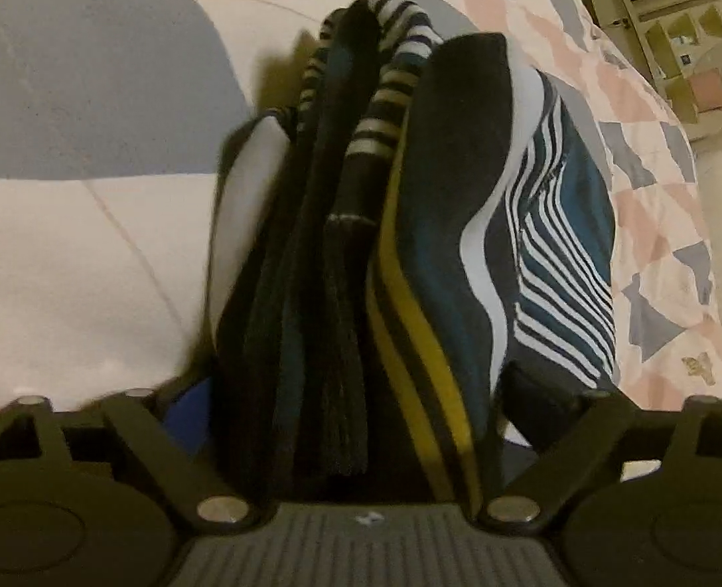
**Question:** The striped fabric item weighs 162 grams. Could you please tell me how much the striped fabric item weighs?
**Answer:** 162 grams

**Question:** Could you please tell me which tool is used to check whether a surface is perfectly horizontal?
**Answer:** A spirit level

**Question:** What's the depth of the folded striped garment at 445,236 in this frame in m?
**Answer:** 0.096m

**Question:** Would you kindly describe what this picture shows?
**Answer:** A robot gripper is positioned at a dark folded piece of fabric with white and yellow stripes, lying on a pale cloth printed with grey and pinkish shapes.

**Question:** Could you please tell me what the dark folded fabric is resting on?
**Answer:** A patterned bedspread or sheet

